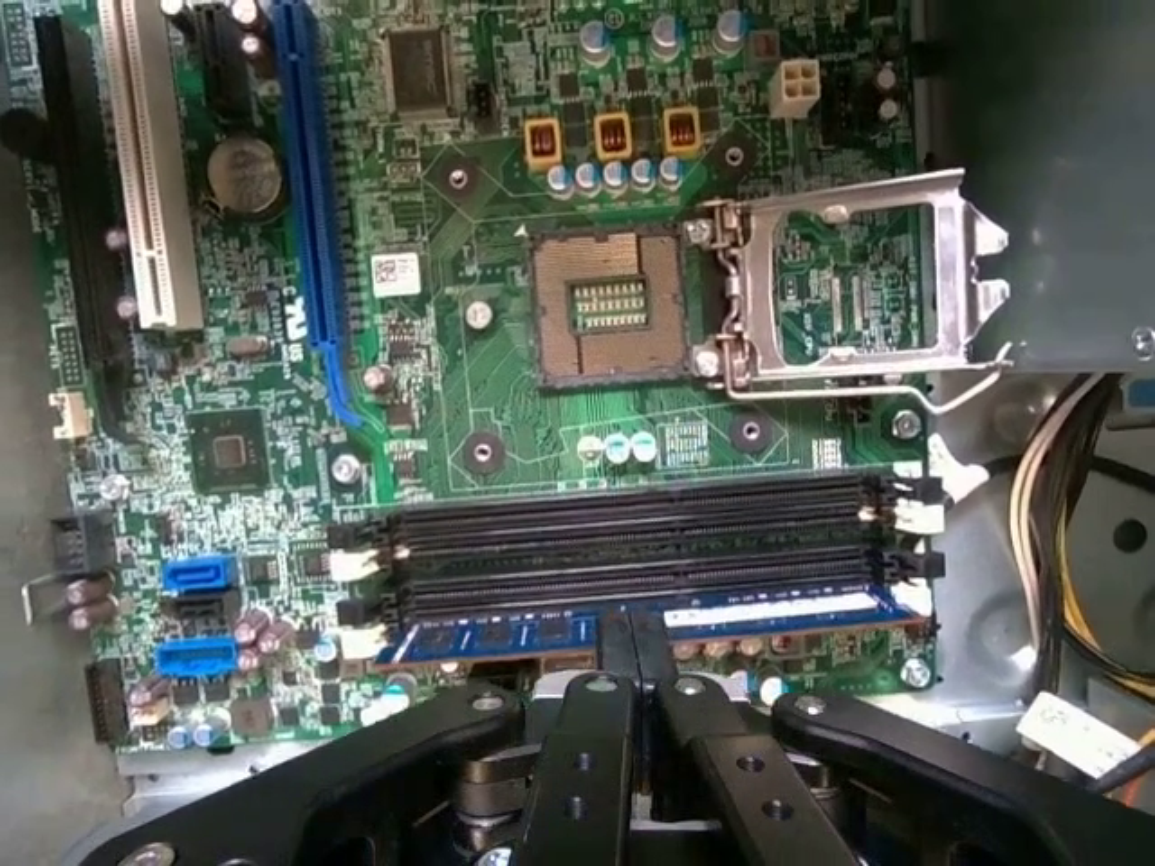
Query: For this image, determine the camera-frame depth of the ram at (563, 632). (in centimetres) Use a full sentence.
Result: From the lens, the ram at (563, 632) is about 18.4 cm away.
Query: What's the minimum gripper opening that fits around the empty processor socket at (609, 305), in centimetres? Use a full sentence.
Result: The width across the empty processor socket at (609, 305) works out to 4.0 cm.
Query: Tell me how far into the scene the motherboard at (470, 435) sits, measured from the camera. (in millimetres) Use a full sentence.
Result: The motherboard at (470, 435) sits 200 mm from the camera.
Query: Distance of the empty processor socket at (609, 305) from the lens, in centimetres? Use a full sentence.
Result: The empty processor socket at (609, 305) sits 19.6 cm from the camera.
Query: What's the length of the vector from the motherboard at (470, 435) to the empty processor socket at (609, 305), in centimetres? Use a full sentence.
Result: The distance of the motherboard at (470, 435) from the empty processor socket at (609, 305) is about 5.3 cm.
